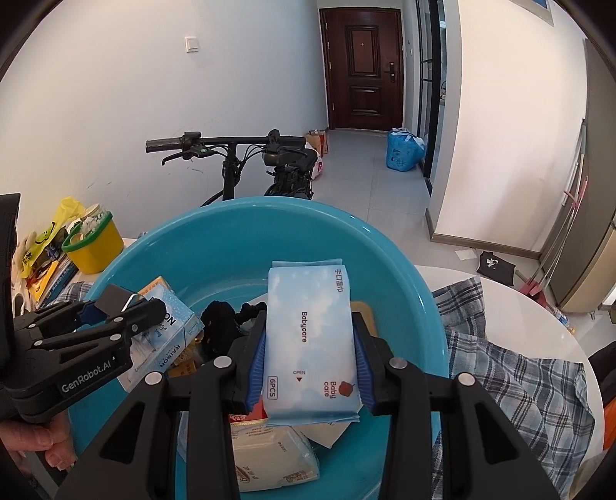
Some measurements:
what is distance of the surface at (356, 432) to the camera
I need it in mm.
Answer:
140 millimeters.
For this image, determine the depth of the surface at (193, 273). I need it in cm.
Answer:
28.1 centimeters.
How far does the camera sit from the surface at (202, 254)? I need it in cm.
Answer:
27.9 centimeters.
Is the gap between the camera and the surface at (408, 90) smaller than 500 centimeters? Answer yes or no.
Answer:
Yes.
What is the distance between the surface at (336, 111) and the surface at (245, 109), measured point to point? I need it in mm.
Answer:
2575 millimeters.
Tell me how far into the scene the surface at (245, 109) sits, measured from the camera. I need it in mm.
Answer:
1313 millimeters.
